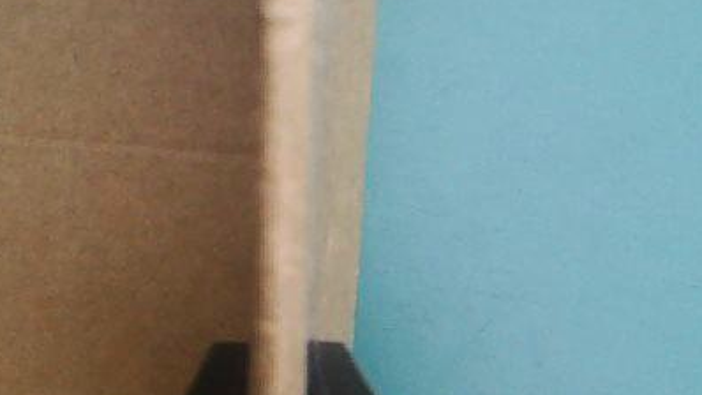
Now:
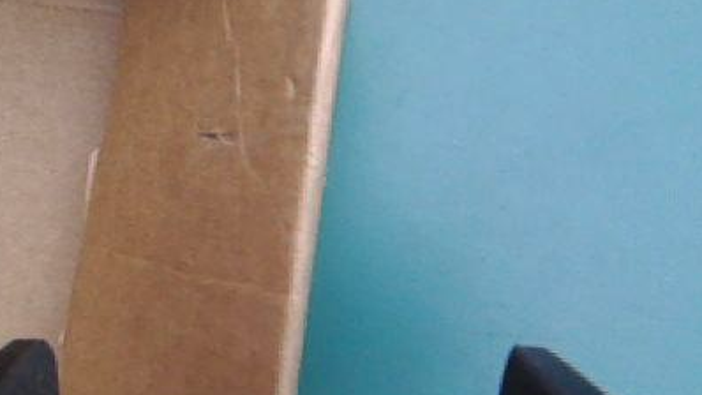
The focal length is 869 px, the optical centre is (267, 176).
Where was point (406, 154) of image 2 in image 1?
[466, 134]
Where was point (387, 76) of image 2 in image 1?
[457, 67]
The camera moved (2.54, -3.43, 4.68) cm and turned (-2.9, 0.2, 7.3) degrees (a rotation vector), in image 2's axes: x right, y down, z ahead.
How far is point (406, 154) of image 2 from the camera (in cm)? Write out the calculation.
Match in image 1: (466, 134)
Lens distortion: small
Corrected for the turn = (466, 134) rotated by (2.9, -0.2, -7.3) degrees = (454, 65)
Disparity in y = 65 - 154 = -89 px
Pixels from centre = 65 - 176 = -111 px
Depth = (focal length * move down - pixels from centre * move ahead) / disparity = (869 * (-3.43) - (-111) * 4.68) / (-89) = (-2980.67 - (-519.48)) / (-89) = -2461.19 / (-89) = 27.7 cm
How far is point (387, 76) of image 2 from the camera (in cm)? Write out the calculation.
Match in image 1: (457, 67)
Lens distortion: small
Corrected for the turn = (457, 67) rotated by (2.9, -0.2, -7.3) degrees = (437, -1)
Disparity in y = -1 - 76 = -77 px
Pixels from centre = -1 - 176 = -177 px
Depth = (focal length * move down - pixels from centre * move ahead) / disparity = (869 * (-3.43) - (-177) * 4.68) / (-77) = (-2980.67 - (-828.36)) / (-77) = -2152.31 / (-77) = 28.0 cm
